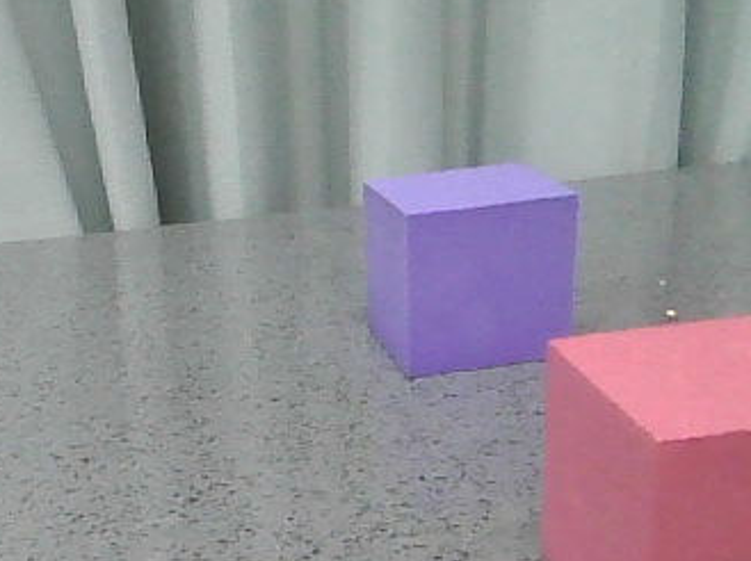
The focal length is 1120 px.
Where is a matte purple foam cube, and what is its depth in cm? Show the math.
Pixel: (471, 247)
Opposite edges: (367, 276), (575, 262)
Apparent size = sqrt((575 - 367)^2 + (276 - 262)^2) = 208 px
Physical size ≈ 7.8 cm
Depth = focal length * physical size / apparent size = 1120 * 7.8 / 208 = 42.0 cm
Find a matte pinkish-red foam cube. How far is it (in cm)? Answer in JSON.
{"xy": [749, 470], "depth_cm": 21.5}
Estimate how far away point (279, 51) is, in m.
0.636
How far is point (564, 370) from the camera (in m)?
0.255
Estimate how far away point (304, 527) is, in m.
0.310
